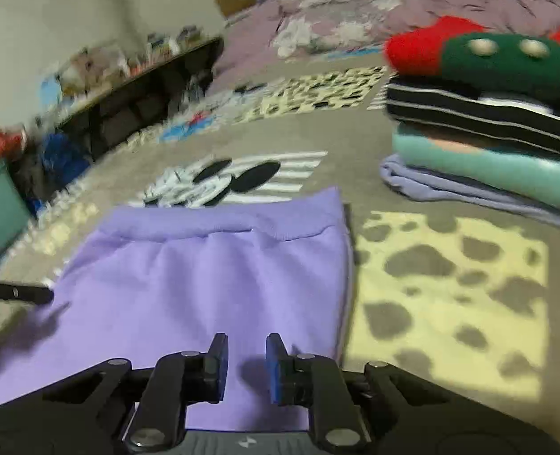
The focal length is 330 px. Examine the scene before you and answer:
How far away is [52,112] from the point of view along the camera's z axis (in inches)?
47.56

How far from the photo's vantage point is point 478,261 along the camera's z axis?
0.610 ft

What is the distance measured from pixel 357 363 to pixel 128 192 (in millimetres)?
445

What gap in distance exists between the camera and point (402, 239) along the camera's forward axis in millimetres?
224

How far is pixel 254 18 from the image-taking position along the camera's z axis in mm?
1323

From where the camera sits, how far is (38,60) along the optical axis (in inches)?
53.21

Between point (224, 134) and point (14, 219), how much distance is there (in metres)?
1.074

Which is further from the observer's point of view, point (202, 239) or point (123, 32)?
point (123, 32)

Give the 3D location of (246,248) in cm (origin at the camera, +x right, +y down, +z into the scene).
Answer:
(-2.5, 1.5, 24.9)

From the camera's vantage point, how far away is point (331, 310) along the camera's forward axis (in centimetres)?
18.3

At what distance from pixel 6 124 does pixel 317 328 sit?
6.232 ft

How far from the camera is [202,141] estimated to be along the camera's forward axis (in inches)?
21.94

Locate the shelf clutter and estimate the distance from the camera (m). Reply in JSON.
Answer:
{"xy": [124, 60], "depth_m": 1.607}

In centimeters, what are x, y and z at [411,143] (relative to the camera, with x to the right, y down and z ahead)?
(10.3, -6.7, 24.1)

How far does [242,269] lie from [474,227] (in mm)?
170

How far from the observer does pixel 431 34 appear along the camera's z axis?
0.599ft

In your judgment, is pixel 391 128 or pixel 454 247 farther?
pixel 391 128

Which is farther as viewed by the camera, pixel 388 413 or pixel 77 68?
pixel 77 68
